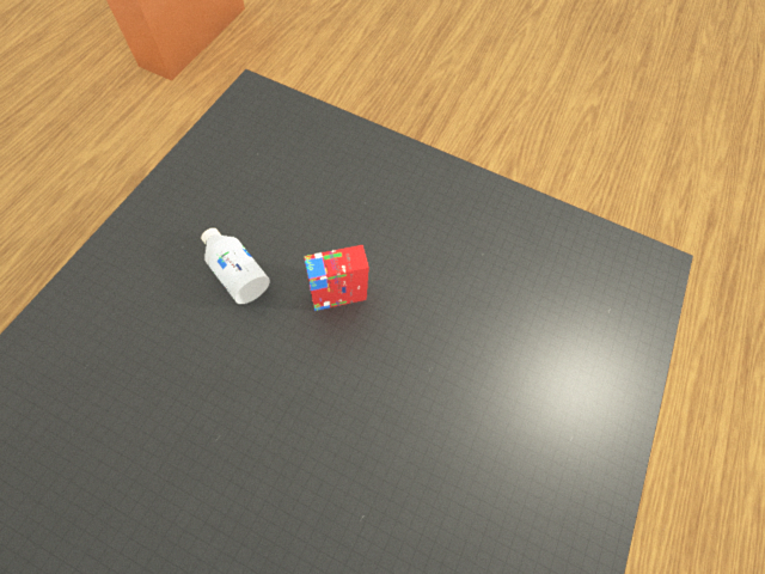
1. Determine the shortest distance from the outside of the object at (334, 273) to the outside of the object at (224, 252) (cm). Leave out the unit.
6.6
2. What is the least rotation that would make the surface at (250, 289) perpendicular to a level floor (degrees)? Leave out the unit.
1
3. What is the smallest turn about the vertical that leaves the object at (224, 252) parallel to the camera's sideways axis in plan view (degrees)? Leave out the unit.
50
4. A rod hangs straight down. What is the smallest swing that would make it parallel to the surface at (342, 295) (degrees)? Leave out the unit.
0
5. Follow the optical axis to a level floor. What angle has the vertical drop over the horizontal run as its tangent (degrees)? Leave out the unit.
64
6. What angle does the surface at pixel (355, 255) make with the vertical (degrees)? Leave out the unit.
90
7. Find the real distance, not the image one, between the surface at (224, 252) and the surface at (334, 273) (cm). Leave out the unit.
20.1
